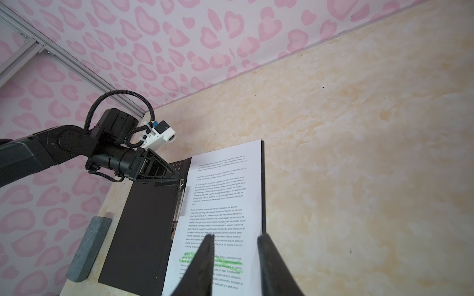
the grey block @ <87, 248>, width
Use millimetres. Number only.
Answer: 67
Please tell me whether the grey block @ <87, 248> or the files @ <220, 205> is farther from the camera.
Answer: grey block
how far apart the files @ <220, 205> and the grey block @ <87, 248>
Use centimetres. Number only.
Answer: 46.1
